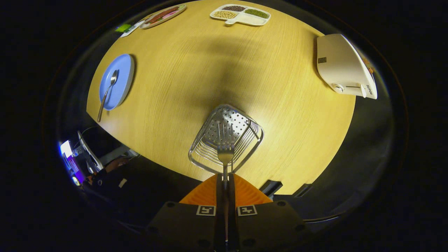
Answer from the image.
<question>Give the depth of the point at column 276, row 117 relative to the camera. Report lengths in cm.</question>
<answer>23.0 centimetres</answer>
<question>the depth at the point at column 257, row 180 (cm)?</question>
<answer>28.8 centimetres</answer>
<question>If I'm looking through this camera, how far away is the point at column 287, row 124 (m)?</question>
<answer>0.232 metres</answer>
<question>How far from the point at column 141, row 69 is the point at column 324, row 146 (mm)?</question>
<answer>576 millimetres</answer>
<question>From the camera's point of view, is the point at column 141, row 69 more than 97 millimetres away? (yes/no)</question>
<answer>yes</answer>
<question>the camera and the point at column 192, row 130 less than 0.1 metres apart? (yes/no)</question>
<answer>no</answer>
